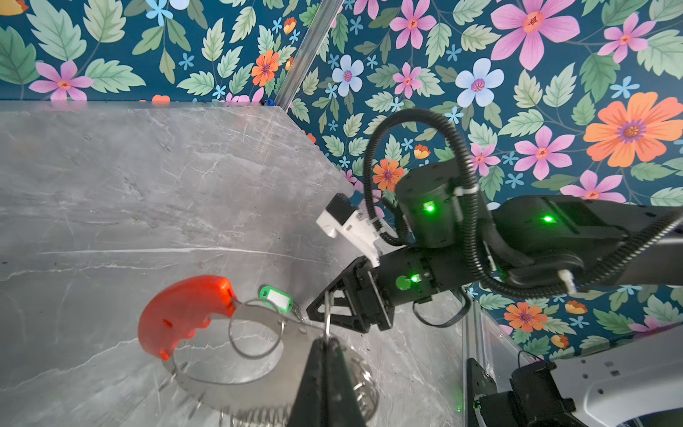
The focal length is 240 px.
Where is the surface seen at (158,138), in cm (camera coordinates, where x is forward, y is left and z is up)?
(36.7, 26.3, 11.0)

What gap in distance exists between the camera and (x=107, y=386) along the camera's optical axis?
19.2 centimetres

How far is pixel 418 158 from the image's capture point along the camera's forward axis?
0.63 m

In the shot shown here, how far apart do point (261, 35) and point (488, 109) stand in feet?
1.69

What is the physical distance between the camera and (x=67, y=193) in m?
0.25

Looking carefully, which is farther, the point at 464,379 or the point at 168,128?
the point at 464,379

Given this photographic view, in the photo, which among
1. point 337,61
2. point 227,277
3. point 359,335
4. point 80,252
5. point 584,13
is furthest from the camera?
point 337,61

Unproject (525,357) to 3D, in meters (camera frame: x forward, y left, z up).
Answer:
(0.654, -0.537, -0.366)

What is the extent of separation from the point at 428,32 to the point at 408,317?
22.31 inches

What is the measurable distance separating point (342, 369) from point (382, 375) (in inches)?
13.52

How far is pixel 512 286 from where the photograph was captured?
203mm

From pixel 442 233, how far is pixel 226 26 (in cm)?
49.7

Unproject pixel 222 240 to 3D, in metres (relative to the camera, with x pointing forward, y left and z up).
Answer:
(0.330, 0.149, -0.032)

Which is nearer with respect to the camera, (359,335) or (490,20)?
(359,335)

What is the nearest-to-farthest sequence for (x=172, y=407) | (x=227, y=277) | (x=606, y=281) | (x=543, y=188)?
(x=606, y=281), (x=172, y=407), (x=227, y=277), (x=543, y=188)

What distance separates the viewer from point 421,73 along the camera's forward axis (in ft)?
1.82

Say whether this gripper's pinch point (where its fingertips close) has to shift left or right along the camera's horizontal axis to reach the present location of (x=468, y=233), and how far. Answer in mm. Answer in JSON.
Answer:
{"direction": "right", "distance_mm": 121}

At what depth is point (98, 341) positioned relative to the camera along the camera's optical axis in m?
0.20

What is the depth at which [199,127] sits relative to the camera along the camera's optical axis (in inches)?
17.07

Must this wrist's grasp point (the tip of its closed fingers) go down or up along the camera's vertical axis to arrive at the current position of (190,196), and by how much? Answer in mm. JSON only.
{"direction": "up", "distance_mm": 75}

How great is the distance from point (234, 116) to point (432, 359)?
0.60 m

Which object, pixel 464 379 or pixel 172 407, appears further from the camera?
pixel 464 379

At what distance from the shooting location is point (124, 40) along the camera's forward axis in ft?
1.11

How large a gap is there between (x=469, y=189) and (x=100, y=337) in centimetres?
33.5

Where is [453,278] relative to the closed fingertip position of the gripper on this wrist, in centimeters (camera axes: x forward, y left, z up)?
(13.5, -11.9, -0.7)

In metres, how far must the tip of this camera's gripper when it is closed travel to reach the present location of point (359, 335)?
0.31

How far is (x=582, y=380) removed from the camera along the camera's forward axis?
0.32 metres
